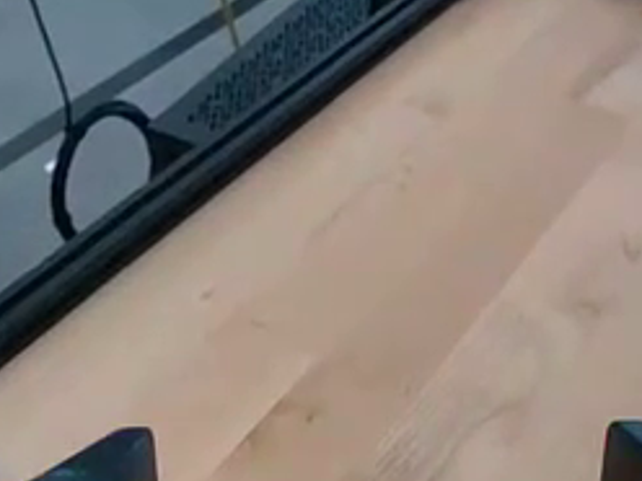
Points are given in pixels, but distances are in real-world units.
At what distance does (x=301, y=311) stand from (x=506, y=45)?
28.2 cm

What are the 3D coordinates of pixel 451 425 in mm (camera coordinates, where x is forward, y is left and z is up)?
(360, -57, -81)

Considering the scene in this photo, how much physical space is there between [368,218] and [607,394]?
155 mm

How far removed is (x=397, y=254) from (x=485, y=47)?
0.21m

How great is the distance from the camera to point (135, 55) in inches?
89.30

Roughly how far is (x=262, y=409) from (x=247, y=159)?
170mm

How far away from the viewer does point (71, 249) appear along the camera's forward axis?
40.6 centimetres

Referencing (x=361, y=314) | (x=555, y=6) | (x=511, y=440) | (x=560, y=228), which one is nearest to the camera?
(x=511, y=440)

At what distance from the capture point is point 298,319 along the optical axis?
404mm

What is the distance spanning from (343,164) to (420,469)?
20.5 centimetres

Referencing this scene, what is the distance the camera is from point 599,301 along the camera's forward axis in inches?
16.40

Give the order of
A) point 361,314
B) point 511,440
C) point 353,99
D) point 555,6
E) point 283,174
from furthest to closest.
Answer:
1. point 555,6
2. point 353,99
3. point 283,174
4. point 361,314
5. point 511,440

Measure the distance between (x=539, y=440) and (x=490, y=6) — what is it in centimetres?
37.4

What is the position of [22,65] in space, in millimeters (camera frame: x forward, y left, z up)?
(2223, 781, 451)

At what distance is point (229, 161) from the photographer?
0.47 meters

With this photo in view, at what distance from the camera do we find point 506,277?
0.43 m

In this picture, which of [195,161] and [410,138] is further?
[410,138]

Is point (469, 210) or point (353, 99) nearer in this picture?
point (469, 210)

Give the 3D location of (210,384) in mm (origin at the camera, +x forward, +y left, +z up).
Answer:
(373, 50, -65)

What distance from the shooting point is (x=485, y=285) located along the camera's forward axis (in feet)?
1.39

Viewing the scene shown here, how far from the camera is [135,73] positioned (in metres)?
2.21

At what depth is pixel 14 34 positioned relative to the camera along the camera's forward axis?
234.7cm

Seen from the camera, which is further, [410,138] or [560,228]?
[410,138]
